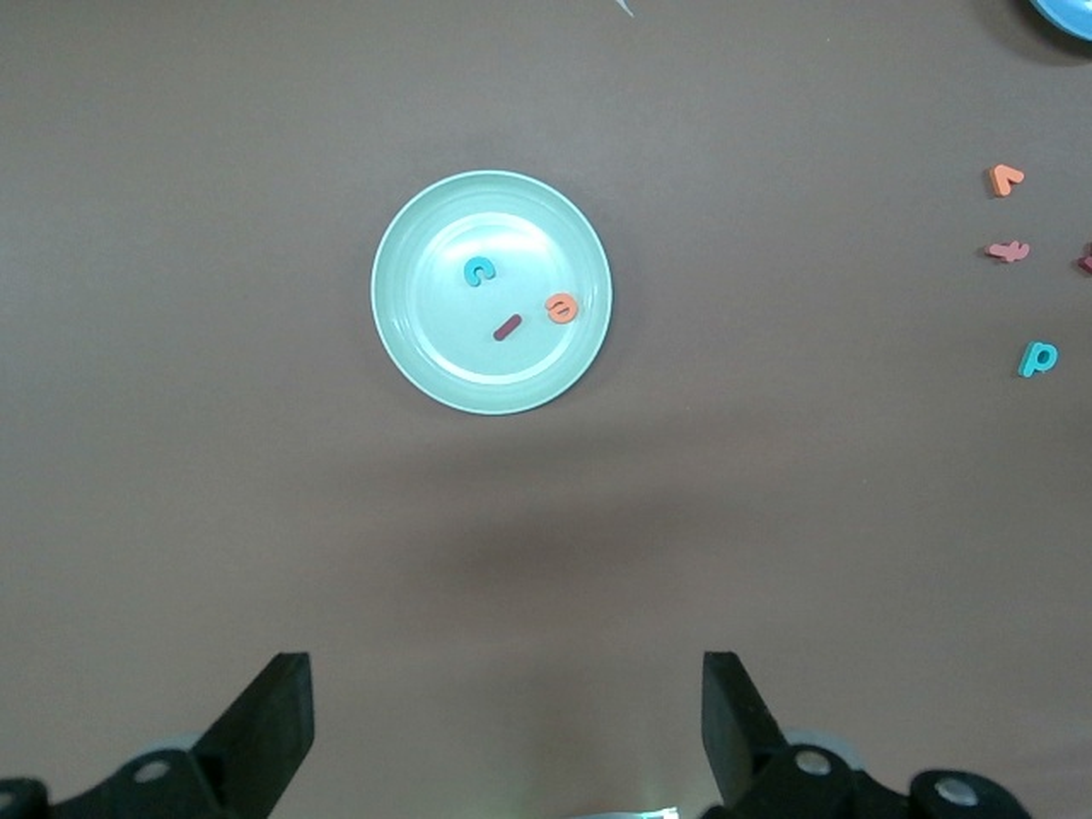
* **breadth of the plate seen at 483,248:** 19.8cm
